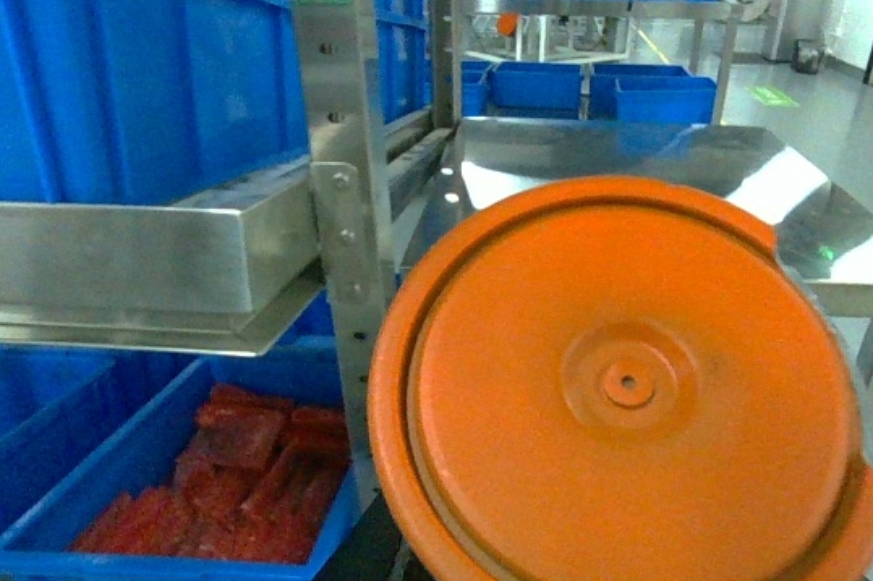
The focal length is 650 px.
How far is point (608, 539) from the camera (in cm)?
6.4
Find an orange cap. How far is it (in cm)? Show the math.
Location: (590, 389)
Edges: (394, 512), (841, 354)
Size in pixels = √((841 - 394)² + (512 - 354)²) = 474 px
Physical size ≈ 4.8 cm
Distance from the camera = focal length · physical size / size in pixels = 650 · 4.8 / 474 = 6.6 cm
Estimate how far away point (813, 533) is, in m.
0.063
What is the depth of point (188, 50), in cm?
48.4
